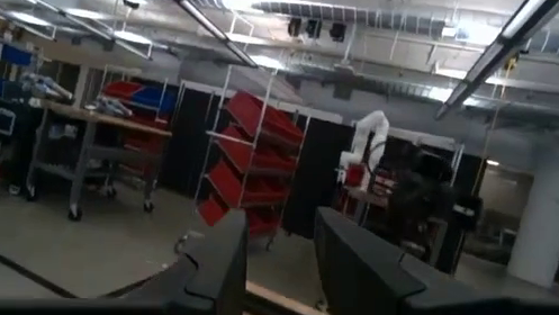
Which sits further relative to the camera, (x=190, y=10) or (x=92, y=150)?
(x=190, y=10)

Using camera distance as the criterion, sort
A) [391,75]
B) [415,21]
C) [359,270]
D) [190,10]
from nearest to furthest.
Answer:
1. [359,270]
2. [415,21]
3. [190,10]
4. [391,75]

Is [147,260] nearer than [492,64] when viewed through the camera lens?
Yes

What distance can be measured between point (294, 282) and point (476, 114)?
3.46 m

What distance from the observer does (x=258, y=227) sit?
3592 mm

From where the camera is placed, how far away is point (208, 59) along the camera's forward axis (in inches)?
218.14

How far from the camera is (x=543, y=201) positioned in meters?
5.07

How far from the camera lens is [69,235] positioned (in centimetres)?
284.7

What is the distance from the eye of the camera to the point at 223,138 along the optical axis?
3.21 metres

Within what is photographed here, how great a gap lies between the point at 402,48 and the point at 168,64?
11.229ft

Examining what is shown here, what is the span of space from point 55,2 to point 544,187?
7417 mm

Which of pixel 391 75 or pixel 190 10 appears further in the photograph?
pixel 391 75

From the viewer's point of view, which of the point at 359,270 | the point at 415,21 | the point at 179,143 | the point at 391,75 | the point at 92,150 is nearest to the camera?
the point at 359,270

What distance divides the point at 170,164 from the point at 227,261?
5571mm

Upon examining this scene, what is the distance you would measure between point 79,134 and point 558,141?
592.8cm

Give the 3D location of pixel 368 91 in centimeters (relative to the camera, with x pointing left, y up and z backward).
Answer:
(-123.4, 92.3, -522.8)

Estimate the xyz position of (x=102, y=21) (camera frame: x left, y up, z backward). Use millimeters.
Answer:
(2738, 2102, -5447)

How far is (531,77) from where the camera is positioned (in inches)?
163.35

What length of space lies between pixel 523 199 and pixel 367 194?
3.91m

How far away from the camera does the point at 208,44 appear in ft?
17.48

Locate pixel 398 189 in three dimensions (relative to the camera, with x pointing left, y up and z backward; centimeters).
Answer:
(-21.0, -5.7, -66.4)

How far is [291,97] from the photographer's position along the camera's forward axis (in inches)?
192.52

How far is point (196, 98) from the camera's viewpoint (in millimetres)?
5438
